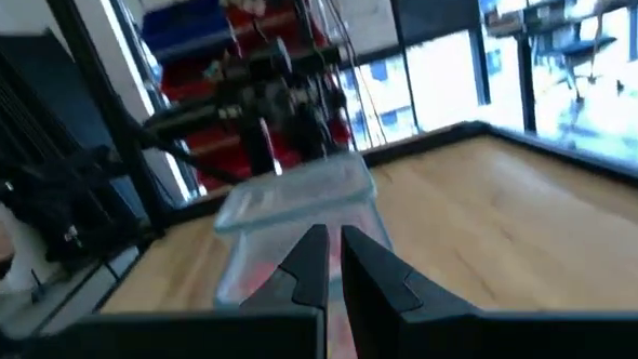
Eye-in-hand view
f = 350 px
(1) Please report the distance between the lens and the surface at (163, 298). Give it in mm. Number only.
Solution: 469
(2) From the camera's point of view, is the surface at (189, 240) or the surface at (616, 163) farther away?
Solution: surface at (189, 240)
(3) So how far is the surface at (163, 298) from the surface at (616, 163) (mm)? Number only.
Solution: 627
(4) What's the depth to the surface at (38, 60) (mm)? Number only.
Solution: 1001
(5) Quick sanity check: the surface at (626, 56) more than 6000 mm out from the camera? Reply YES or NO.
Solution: NO
